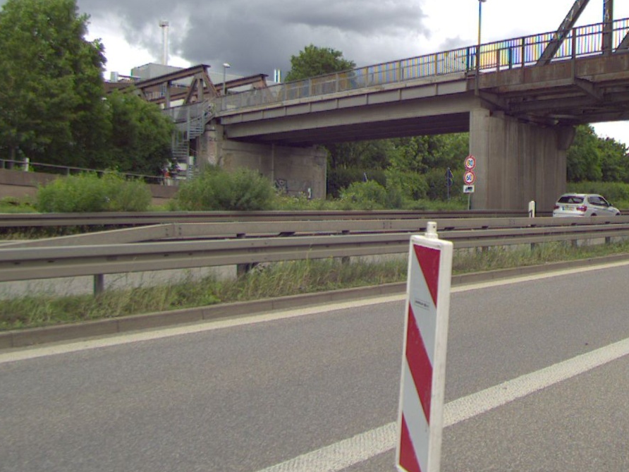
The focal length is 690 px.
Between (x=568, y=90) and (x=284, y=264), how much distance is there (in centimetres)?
2679

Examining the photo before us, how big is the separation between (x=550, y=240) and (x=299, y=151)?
4008 cm

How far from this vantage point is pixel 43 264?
756 centimetres

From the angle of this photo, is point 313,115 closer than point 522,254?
No

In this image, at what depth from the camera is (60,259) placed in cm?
759

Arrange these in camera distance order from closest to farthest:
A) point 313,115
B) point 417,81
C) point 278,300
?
point 278,300, point 417,81, point 313,115

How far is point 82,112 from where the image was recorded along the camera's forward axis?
1817 inches

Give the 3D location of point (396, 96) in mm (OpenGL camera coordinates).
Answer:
(4392, 7098, -36282)

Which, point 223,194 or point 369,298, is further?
point 223,194

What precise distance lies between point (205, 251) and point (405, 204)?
18.9 m

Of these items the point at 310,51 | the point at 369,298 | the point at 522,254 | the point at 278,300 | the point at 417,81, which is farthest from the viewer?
the point at 310,51

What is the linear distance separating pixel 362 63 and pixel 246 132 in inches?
663

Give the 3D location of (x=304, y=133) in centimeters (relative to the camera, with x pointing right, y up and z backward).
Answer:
(-65, 719, -5079)

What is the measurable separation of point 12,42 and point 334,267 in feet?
118

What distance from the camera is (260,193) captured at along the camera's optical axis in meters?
21.7

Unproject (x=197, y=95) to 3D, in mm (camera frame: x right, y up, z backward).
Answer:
(-9364, 10991, -57672)

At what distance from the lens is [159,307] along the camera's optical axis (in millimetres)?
8034

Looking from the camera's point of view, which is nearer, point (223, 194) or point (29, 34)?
point (223, 194)

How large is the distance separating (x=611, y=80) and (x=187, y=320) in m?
25.1

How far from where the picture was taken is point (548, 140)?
35.8 metres

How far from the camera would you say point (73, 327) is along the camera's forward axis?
23.5 ft

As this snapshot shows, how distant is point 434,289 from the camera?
2970mm

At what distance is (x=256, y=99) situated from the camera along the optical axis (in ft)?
149
